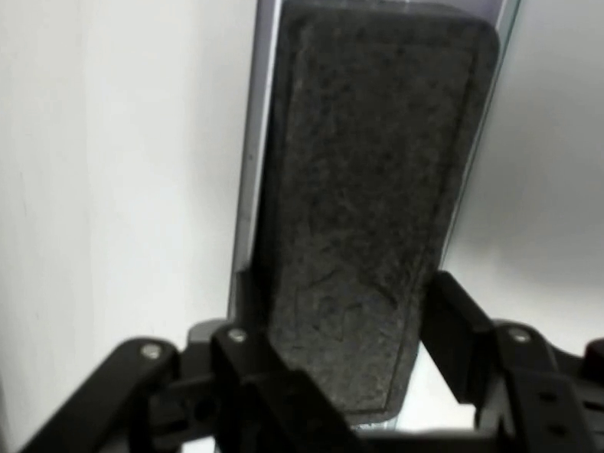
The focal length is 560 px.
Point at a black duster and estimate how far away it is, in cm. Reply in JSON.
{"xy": [367, 189], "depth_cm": 14.4}
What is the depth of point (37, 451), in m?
0.089
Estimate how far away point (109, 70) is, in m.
0.361
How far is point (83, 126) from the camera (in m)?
0.412
